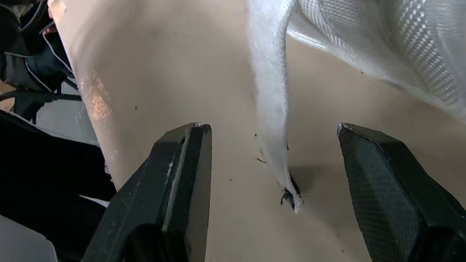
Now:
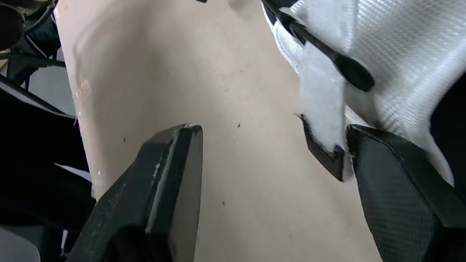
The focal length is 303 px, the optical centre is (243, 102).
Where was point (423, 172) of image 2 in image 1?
on the gripper
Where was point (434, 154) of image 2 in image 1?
on the gripper
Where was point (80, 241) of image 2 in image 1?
on the gripper
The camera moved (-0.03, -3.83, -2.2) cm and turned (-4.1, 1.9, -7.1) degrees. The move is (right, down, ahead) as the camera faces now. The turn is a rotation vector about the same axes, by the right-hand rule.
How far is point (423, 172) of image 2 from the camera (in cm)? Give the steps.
In image 1: it moves with the camera, so can't triangulate
Depth by eye ≈ 6.5 cm
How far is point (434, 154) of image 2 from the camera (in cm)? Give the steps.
In image 1: it moves with the camera, so can't triangulate
Depth by eye ≈ 7.7 cm
